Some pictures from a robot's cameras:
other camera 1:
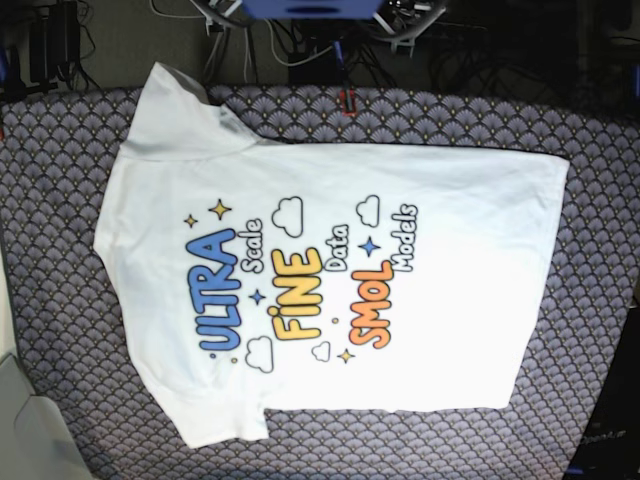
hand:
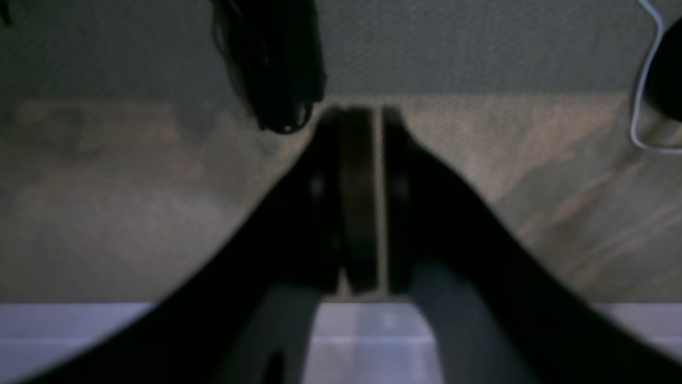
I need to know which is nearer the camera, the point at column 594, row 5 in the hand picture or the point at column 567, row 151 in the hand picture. point at column 594, row 5 in the hand picture
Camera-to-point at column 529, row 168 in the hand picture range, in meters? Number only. 0.741
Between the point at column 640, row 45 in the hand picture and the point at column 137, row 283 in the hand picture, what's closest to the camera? point at column 640, row 45 in the hand picture
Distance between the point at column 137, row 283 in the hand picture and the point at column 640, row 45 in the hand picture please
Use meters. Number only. 1.044
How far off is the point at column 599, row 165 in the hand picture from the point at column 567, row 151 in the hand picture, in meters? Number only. 0.075
